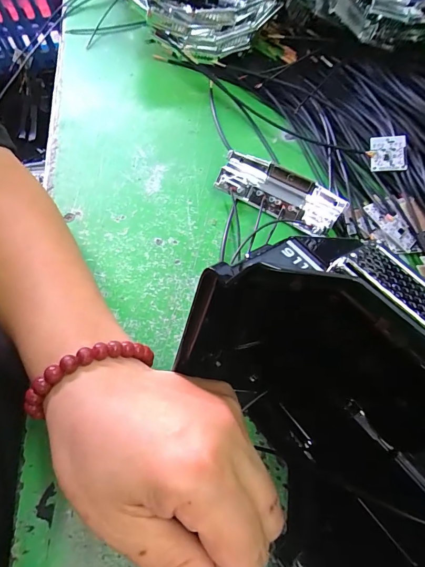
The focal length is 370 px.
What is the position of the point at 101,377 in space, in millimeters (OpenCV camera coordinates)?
(-50, 43, 166)

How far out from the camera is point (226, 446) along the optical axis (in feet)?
0.458

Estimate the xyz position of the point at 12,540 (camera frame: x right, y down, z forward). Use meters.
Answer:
(-0.105, 0.135, 0.191)

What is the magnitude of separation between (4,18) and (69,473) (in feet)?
3.031

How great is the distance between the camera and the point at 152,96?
375 millimetres

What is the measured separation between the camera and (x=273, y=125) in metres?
0.328

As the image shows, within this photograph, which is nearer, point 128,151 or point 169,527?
point 169,527

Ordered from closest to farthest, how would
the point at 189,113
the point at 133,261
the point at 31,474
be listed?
the point at 31,474, the point at 133,261, the point at 189,113

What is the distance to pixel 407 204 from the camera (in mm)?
271

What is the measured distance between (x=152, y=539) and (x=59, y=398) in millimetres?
68

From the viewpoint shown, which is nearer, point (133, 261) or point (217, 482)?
point (217, 482)

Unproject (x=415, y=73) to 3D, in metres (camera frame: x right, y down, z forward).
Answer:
(0.188, -0.194, 0.338)

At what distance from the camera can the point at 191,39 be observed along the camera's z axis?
1.186 ft

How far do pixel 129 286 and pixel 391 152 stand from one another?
224 mm

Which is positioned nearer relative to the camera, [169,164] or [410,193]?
[410,193]

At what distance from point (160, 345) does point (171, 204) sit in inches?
4.63

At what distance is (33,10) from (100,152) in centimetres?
61.6

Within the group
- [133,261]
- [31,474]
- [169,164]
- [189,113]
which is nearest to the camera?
[31,474]

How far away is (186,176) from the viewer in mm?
309

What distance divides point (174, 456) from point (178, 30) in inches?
15.10

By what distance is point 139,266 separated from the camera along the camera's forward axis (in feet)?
0.882

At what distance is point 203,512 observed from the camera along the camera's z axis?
12.7 cm

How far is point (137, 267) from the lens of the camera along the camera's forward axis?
268 mm
